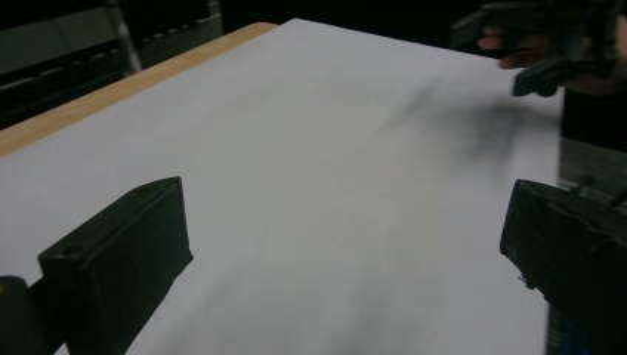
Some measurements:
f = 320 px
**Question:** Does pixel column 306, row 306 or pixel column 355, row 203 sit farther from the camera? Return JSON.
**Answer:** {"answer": "pixel column 355, row 203"}

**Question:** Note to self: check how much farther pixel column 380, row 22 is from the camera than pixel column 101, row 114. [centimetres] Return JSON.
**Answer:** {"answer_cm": 57.8}

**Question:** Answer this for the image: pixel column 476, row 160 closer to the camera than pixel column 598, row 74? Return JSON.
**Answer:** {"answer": false}

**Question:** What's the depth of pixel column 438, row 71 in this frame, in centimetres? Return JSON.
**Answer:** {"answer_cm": 49.6}

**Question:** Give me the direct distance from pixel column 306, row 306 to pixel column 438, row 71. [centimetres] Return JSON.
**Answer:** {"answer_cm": 42.3}

